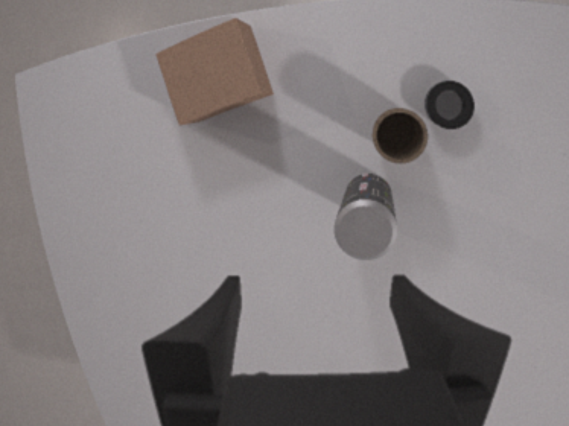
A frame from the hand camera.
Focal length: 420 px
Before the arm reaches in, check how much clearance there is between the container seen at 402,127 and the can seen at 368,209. 2.7 centimeters
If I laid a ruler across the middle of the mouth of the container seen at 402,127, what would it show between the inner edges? 4.5 centimeters
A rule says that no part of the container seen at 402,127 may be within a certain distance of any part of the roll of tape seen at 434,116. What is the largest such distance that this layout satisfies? 1.3 centimeters
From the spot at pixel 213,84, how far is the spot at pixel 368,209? 20.7 centimeters
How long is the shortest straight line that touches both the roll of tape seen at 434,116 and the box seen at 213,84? 16.5 centimeters
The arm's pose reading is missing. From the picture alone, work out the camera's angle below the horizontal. 70 deg
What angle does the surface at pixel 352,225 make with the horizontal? 0 deg
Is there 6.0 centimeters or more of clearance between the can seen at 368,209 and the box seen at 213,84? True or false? true
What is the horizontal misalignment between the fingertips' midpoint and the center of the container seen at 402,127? 6.1 centimeters
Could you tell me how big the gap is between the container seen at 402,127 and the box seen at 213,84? 11.5 centimeters
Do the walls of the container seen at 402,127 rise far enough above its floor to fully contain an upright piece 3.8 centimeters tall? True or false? true
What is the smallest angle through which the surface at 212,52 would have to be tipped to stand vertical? 90 deg
